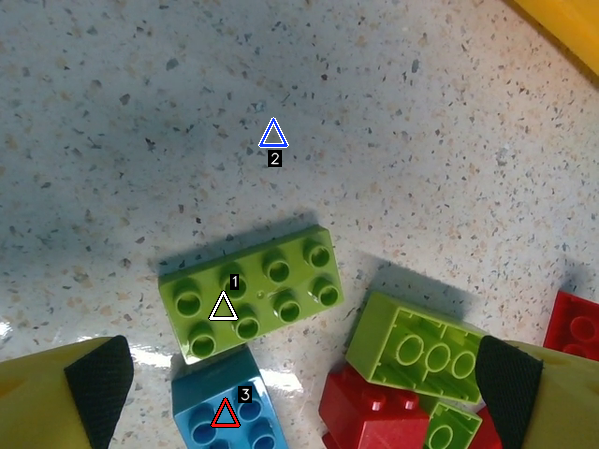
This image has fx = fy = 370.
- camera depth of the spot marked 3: 124 millimetres
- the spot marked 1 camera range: 127 millimetres
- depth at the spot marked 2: 133 millimetres
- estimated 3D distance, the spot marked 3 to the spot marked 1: 36 millimetres
